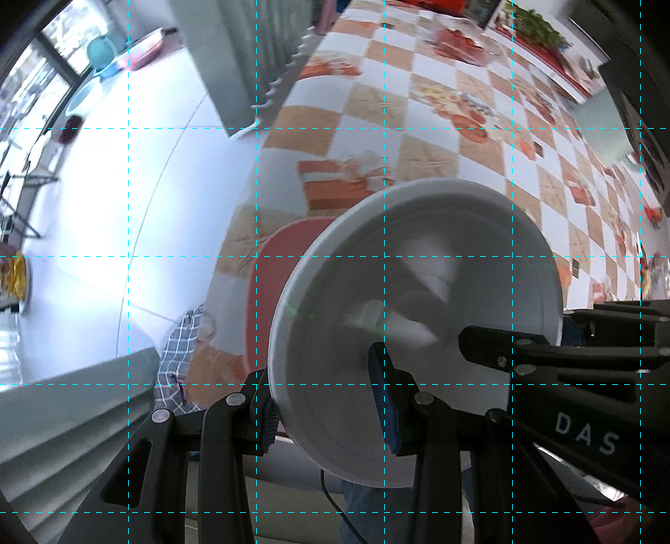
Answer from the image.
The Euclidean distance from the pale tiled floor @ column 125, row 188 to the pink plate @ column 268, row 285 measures 38.6 inches.
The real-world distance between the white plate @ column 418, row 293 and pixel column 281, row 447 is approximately 29.0 inches.
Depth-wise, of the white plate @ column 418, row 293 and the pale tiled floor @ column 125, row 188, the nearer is the white plate.
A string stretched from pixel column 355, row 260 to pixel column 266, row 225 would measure 4.6 inches.
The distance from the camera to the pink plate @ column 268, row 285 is 6.1 inches.
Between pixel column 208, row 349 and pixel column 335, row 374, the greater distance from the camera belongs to pixel column 208, row 349.
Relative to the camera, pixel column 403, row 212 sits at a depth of 3.2 inches.
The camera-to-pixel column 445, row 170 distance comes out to 8.3 inches.
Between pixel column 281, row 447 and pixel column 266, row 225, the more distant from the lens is pixel column 281, row 447.
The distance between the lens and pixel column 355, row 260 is 3.8 inches.
